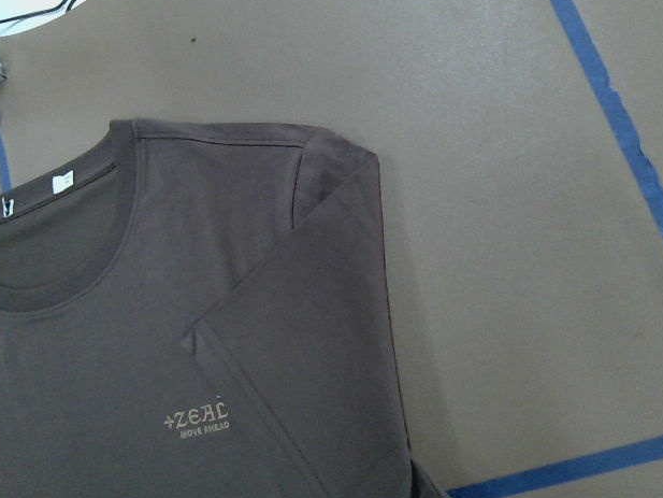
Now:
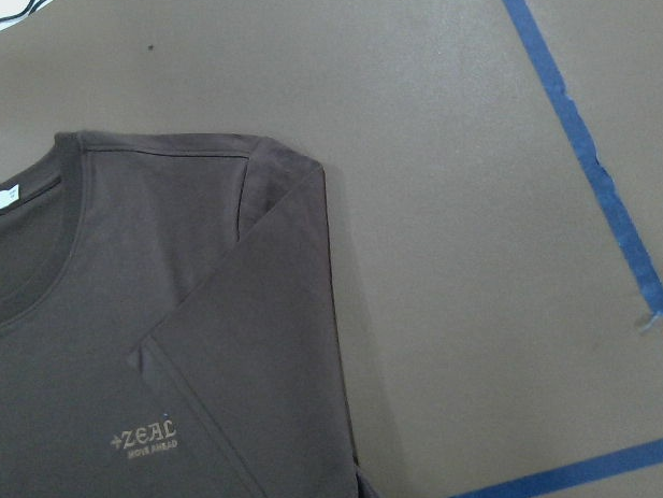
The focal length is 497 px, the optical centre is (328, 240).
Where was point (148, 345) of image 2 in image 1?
[201, 329]
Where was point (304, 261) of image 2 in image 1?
[357, 250]
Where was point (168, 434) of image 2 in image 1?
[220, 415]
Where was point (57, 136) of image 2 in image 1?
[112, 123]
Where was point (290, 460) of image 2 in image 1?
[341, 444]
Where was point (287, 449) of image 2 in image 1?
[338, 433]
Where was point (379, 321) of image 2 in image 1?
[432, 310]
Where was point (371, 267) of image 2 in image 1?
[424, 257]
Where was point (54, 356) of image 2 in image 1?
[107, 338]
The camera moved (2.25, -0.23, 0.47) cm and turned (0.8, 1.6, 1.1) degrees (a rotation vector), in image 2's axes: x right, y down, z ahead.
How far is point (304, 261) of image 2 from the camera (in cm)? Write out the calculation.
In image 1: (357, 250)
Lens distortion: small
With the camera's turn undone = (357, 250) rotated by (-0.8, -1.6, -1.1) degrees = (343, 257)
Disparity in x = 343 - 304 = 39 px
Pixels from centre = 343 - 328 = 15 px
Depth = (focal length × move right - pixels from centre × move ahead) / disparity = (497 × 2.25 - 15 × 0.47) / 39 = (1118.25 - 7.05) / 39 = 1111.2 / 39 = 28.5 cm
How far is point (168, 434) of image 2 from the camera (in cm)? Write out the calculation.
In image 1: (220, 415)
Lens distortion: small
With the camera's turn undone = (220, 415) rotated by (-0.8, -1.6, -1.1) degrees = (208, 426)
Disparity in x = 208 - 168 = 40 px
Pixels from centre = 208 - 328 = -120 px
Depth = (focal length × move right - pixels from centre × move ahead) / disparity = (497 × 2.25 - (-120) × 0.47) / 40 = (1118.25 - (-56.4)) / 40 = 1174.65 / 40 = 29.4 cm
